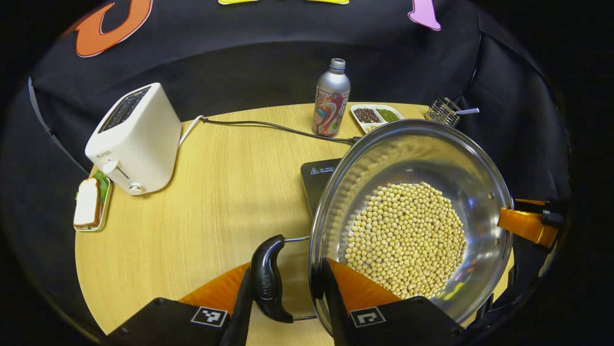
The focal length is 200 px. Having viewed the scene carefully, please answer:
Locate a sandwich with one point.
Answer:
[89, 202]

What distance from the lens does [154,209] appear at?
267 millimetres

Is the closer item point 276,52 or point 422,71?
point 276,52

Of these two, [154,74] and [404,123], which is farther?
[154,74]

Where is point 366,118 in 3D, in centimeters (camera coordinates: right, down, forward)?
(14.4, -14.9, 43.8)

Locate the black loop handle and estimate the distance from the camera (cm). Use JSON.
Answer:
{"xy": [268, 277], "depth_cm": 10.7}

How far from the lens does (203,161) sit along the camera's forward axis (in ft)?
1.143

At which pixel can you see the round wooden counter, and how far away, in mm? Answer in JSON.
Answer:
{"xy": [224, 192], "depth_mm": 309}

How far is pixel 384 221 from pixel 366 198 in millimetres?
35

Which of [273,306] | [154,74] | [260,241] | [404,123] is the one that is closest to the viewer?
[273,306]

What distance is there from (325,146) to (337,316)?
355mm

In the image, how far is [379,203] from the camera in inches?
7.72

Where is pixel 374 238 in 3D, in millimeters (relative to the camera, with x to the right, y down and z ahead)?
(70, 74, 178)

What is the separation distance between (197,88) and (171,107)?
0.125 m

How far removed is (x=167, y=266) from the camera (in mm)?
209

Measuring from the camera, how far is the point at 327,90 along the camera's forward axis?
320 millimetres

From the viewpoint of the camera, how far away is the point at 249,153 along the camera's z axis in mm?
370

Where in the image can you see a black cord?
[272,126]

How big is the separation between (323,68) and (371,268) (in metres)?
0.568

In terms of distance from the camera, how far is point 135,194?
0.850 ft

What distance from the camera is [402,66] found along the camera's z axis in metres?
0.506
